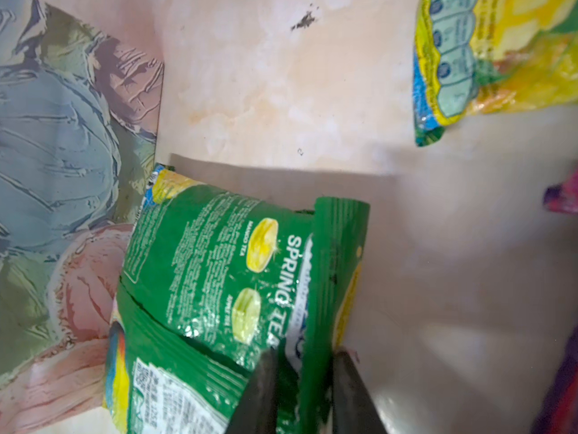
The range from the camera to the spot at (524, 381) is 0.085 m.
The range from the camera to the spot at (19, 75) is 0.145 m.
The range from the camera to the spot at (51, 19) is 0.161 m.
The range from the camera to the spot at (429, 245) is 0.101 m.
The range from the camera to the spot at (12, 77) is 0.142 m.
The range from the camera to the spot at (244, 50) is 0.161 m.
